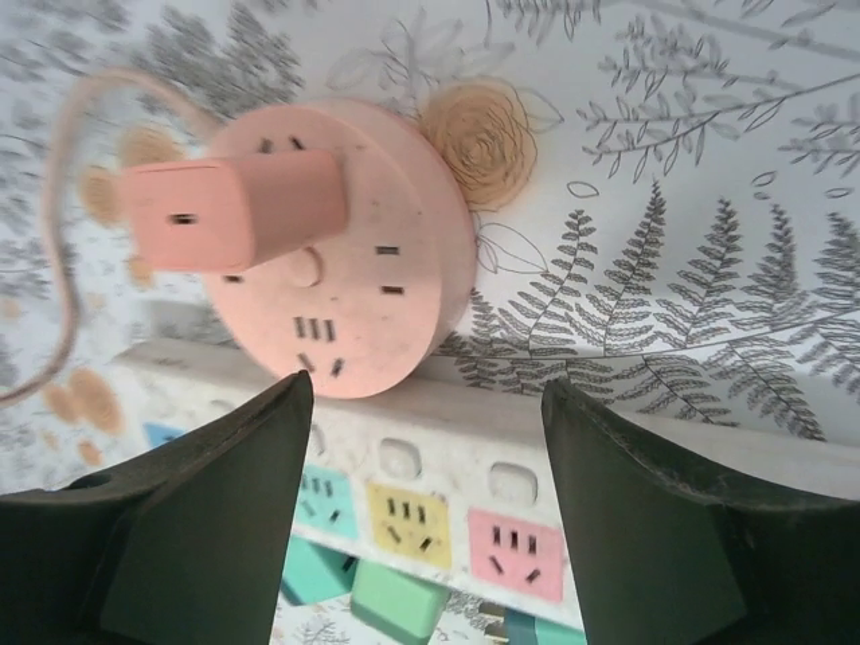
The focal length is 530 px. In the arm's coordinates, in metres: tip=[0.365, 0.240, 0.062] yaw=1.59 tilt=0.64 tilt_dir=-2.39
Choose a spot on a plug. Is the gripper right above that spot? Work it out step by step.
Plug: pixel (219, 214)
Spot straight below the gripper: (487, 326)
Gap right in the picture ≈ -0.041 m
Gap up in the picture ≈ 0.051 m
Picture right, in the arm's axes = (cos(yaw), sin(yaw)) = (cos(1.59), sin(1.59)) = (-0.019, 1.000)
Picture up, in the arm's axes = (-sin(yaw), cos(yaw)) = (-1.000, -0.019)
Move = gap right × picture right + gap up × picture up = -0.041 × (-0.019, 1.000) + 0.051 × (-1.000, -0.019) = (-0.050, -0.042) m
Goal = tip + move = (0.365, 0.240) + (-0.050, -0.042) = (0.315, 0.198) m
Distance to move = √((-0.050)² + (-0.042)²) = 0.065 m
Lined up (within 0.02 m)? 0.065 ≥ 0.02, so no
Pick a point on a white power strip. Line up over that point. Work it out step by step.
White power strip: pixel (461, 446)
Spot straight below the gripper: (487, 326)
Gap right in the picture ≈ 0.003 m
Gap up in the picture ≈ -0.030 m
Picture right, in the arm's axes = (cos(yaw), sin(yaw)) = (cos(1.59), sin(1.59)) = (-0.019, 1.000)
Picture up, in the arm's axes = (-sin(yaw), cos(yaw)) = (-1.000, -0.019)
Move = gap right × picture right + gap up × picture up = 0.003 × (-0.019, 1.000) + (-0.030) × (-1.000, -0.019) = (0.030, 0.004) m
Goal = tip + move = (0.365, 0.240) + (0.030, 0.004) = (0.395, 0.244) m
Distance to move = √(0.030² + 0.004²) = 0.030 m
Lined up to begin with (within 0.02 m)? 0.030 ≥ 0.02, so no
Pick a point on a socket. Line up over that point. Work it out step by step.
Socket: pixel (410, 520)
Spot straight below the gripper: (487, 326)
Gap right in the picture ≈ -0.016 m
Gap up in the picture ≈ -0.072 m
Picture right, in the arm's axes = (cos(yaw), sin(yaw)) = (cos(1.59), sin(1.59)) = (-0.019, 1.000)
Picture up, in the arm's axes = (-sin(yaw), cos(yaw)) = (-1.000, -0.019)
Move = gap right × picture right + gap up × picture up = -0.016 × (-0.019, 1.000) + (-0.072) × (-1.000, -0.019) = (0.072, -0.015) m
Goal = tip + move = (0.365, 0.240) + (0.072, -0.015) = (0.437, 0.225) m
Distance to move = √(0.072² + (-0.015)²) = 0.074 m
Lined up to begin with (within 0.02 m)? 0.074 ≥ 0.02, so no
